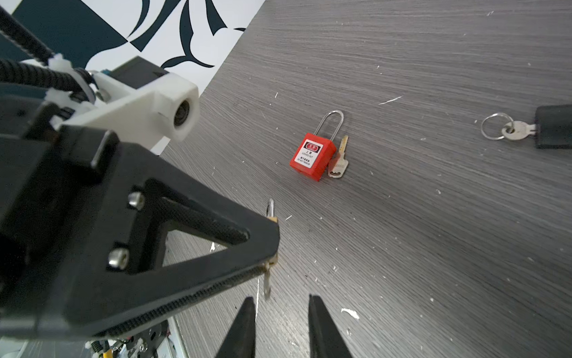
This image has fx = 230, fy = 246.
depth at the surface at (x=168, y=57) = 53.5 cm
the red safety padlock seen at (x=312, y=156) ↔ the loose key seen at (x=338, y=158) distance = 3.1 cm
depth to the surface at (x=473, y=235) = 18.1 cm
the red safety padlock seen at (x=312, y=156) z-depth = 27.0 cm
